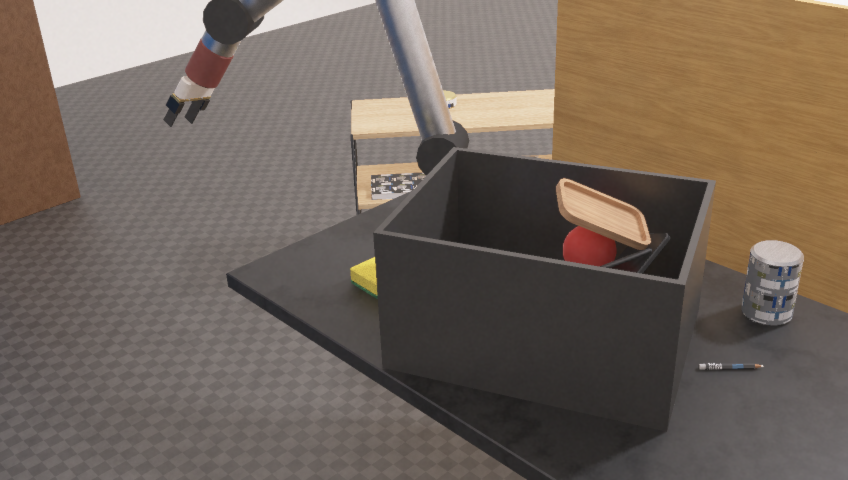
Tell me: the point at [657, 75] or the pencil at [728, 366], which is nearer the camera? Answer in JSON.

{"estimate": "pencil at [728, 366]"}

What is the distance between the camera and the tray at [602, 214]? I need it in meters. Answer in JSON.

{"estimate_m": 1.28}

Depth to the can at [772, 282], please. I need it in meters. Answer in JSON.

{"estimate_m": 1.31}

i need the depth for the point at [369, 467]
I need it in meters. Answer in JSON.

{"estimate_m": 2.45}

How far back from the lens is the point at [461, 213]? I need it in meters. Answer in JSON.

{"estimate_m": 1.47}

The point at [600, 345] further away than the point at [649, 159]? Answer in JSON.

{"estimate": false}

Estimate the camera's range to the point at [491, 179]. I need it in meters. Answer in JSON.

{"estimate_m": 1.42}

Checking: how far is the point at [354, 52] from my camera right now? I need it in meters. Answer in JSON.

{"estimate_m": 5.77}

